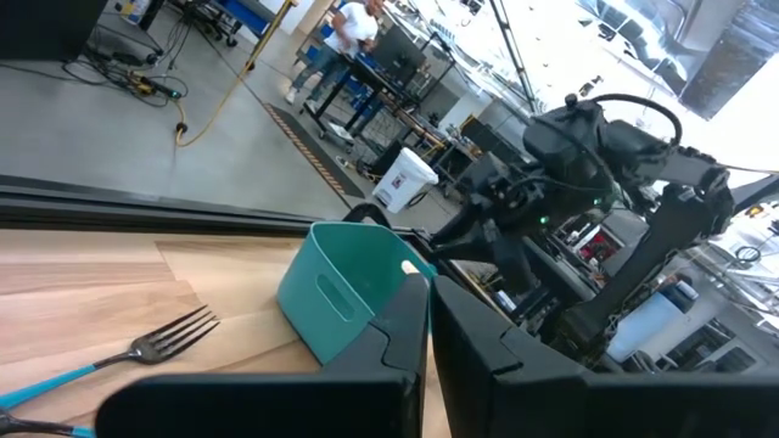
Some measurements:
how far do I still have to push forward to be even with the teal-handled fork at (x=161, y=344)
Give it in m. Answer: 0.116 m
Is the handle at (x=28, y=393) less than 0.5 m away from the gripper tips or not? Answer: yep
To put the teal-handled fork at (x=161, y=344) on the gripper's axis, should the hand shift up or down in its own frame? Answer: down
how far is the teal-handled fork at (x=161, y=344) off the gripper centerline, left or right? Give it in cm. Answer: left 16.2 cm
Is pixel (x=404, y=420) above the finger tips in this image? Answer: nope
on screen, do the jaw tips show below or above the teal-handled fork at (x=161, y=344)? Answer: above
